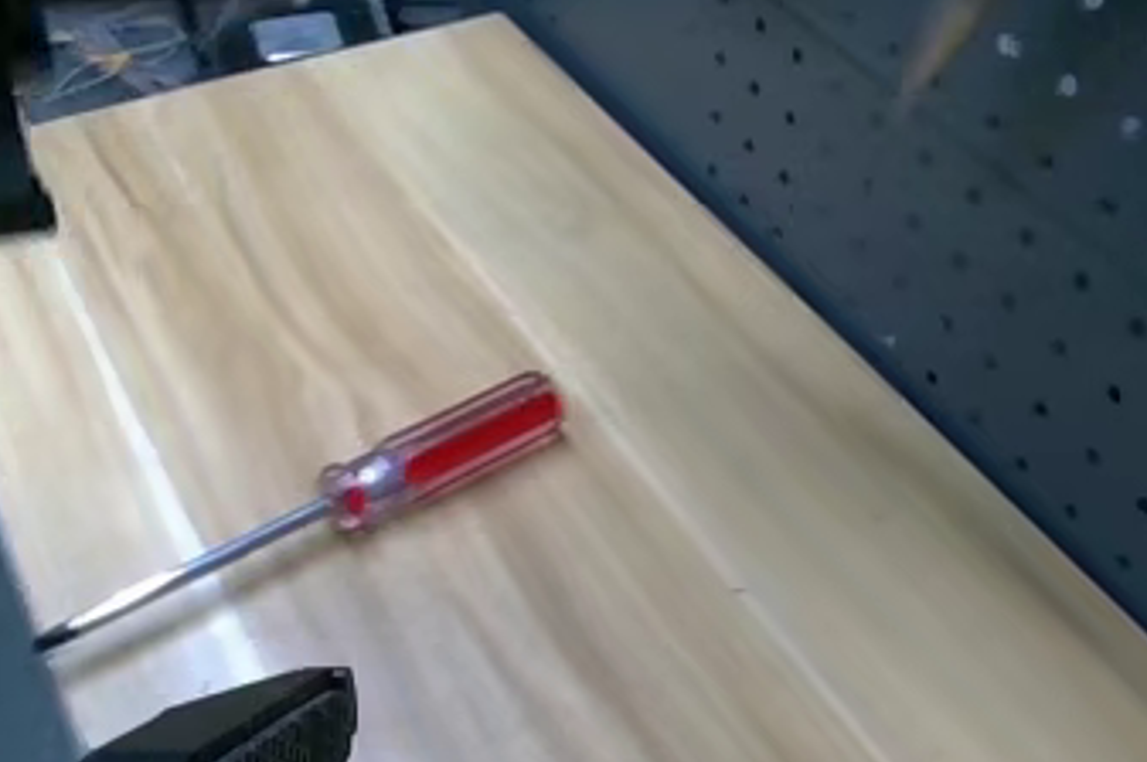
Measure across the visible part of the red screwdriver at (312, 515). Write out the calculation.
Physical size ≈ 17.8 cm
Edge pixels: (36, 648), (560, 396)
Apparent size = √((560 − 36)² + (648 − 396)²) = 581 px
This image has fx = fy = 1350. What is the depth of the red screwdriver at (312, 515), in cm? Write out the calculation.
Depth = focal length × physical size / apparent size = 1350 × 17.8 / 581 = 41.4 cm
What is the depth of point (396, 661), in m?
0.391
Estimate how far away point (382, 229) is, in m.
0.521
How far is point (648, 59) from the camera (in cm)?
53.8
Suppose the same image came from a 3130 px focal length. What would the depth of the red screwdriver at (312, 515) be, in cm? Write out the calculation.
Depth = focal length × physical size / apparent size = 3130 × 17.8 / 581 = 95.9 cm
